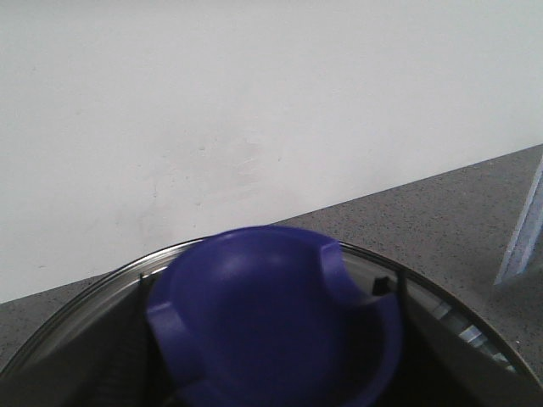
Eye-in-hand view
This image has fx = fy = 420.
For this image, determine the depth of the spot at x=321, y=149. 42.6 cm
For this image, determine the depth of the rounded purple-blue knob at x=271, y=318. 10.8 cm
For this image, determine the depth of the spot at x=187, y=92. 33.8 cm
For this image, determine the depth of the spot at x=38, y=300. 34.6 cm
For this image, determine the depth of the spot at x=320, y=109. 40.1 cm
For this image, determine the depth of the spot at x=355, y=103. 41.6 cm
